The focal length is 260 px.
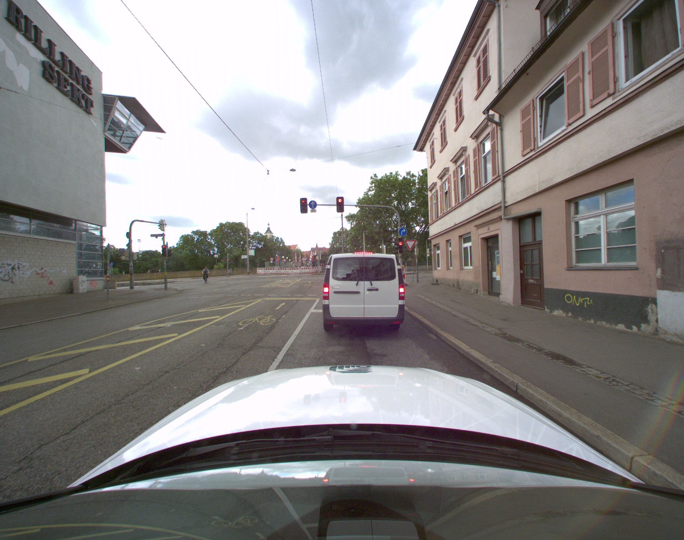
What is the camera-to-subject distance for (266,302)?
36.5 feet

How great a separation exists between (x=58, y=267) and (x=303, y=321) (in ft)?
60.1

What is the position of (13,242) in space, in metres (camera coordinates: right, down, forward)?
(-16.93, -1.32, 13.00)

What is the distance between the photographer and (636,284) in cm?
522

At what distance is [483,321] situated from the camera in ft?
22.3

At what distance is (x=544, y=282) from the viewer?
7.62 m

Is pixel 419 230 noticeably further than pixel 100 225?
Yes

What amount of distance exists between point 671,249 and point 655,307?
1.10 metres

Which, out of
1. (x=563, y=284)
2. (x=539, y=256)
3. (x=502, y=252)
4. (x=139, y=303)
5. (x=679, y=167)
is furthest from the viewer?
(x=139, y=303)

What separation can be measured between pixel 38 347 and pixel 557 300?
12.3 metres

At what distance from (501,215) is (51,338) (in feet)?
44.5

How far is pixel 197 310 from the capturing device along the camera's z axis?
30.1 feet

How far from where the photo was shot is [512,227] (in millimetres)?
9013

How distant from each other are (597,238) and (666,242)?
152 cm

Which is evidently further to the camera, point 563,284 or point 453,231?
point 453,231

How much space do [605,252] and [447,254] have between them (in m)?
10.1

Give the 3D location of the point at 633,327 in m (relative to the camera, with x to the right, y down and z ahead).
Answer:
(5.91, 1.20, 5.27)

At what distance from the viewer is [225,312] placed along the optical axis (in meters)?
8.72

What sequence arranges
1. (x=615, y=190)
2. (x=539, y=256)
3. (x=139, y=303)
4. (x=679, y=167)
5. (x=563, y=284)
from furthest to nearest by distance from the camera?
1. (x=139, y=303)
2. (x=539, y=256)
3. (x=563, y=284)
4. (x=615, y=190)
5. (x=679, y=167)

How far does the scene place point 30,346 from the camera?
5.36 m

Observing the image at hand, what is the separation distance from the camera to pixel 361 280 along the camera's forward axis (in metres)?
5.55

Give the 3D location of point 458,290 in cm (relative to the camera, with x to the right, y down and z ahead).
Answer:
(581, 116, 1333)

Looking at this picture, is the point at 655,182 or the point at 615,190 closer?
the point at 655,182
